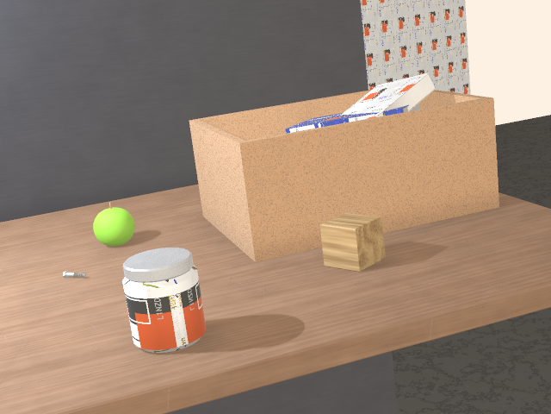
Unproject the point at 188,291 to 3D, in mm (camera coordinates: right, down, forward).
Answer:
(-94, 90, 871)

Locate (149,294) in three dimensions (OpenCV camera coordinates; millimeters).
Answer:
(-133, 92, 856)

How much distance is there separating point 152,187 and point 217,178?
1.367 ft

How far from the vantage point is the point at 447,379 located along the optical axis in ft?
8.451

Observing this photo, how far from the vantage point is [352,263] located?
1052mm

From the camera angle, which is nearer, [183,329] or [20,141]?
[183,329]

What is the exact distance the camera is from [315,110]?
1.431m

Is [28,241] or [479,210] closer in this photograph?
[479,210]

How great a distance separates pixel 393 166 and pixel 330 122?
5.47 inches

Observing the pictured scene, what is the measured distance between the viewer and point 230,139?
44.83 inches

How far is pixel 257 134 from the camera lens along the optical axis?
55.31 inches

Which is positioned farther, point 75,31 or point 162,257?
point 75,31

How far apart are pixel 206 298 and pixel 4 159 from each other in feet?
2.295

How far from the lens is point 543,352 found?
2.673m

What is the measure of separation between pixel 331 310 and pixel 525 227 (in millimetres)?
366

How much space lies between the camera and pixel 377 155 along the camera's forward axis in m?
1.168

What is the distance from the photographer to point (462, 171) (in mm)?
1220
